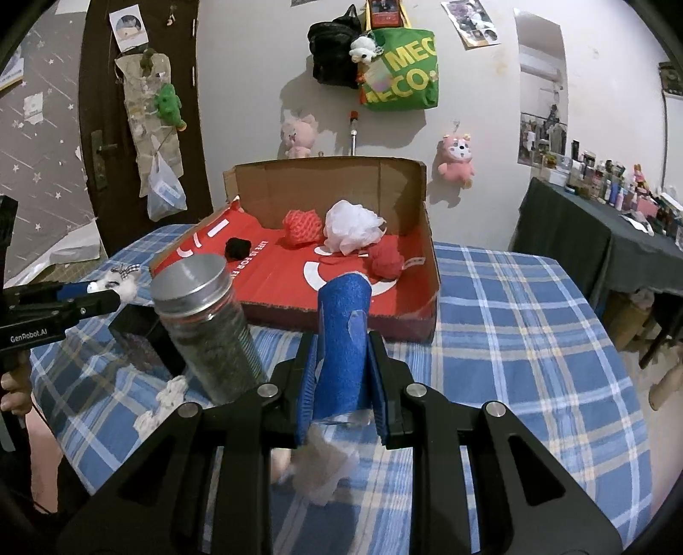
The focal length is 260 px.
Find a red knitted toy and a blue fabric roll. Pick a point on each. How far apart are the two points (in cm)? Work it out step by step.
Red knitted toy: at (302, 226), depth ≈ 41.0 cm
Blue fabric roll: at (342, 392), depth ≈ 9.5 cm
Offset across the image ≈ 13.3 cm
Depth offset = 41.0 - 9.5 = 31.5 cm
Total distance = √(offset across the image² + depth offset²) = √(13.3² + 31.5²) = 34.2 cm
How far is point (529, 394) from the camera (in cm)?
17.9
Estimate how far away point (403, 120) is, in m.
1.06
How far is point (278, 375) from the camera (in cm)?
8.6
